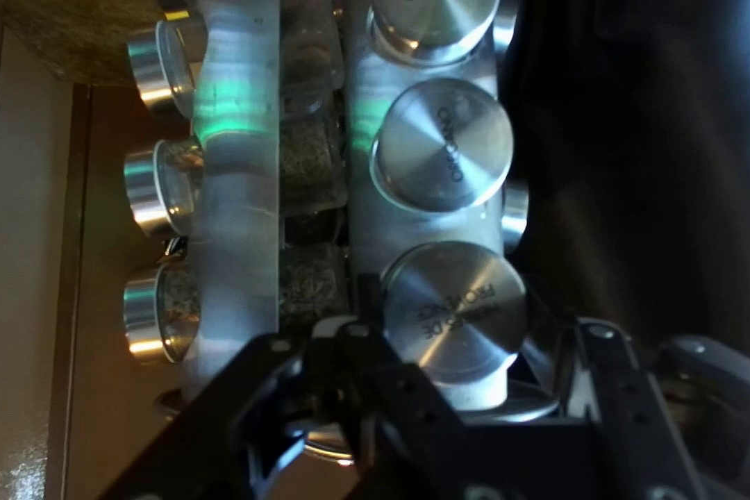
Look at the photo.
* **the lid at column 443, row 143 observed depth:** 17 cm
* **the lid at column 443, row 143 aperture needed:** 5 cm
